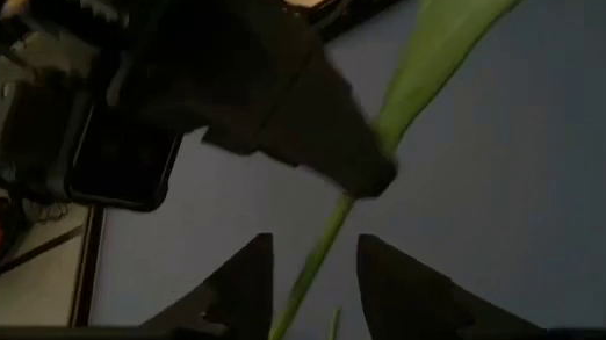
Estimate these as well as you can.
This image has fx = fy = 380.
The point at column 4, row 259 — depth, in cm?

Its depth is about 250 cm.

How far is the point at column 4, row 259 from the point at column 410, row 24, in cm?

It comes to 310 cm.

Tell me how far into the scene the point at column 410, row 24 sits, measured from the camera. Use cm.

Maybe 51 cm.

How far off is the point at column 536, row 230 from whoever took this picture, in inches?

The point at column 536, row 230 sits about 12 in away.

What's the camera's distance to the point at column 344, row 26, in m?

Close to 0.56 m.

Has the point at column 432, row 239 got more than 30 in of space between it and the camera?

no

